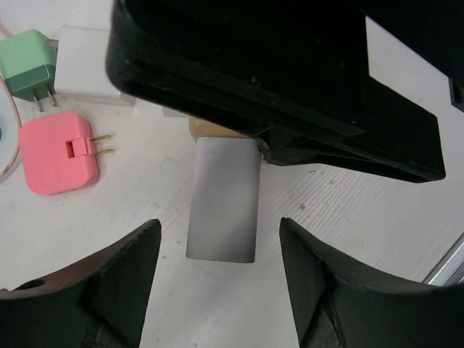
Operator: Work out how far the gripper fingertips are from the grey plug at (223, 199).
[A] 2.9 cm
[B] 5.5 cm
Robot: A
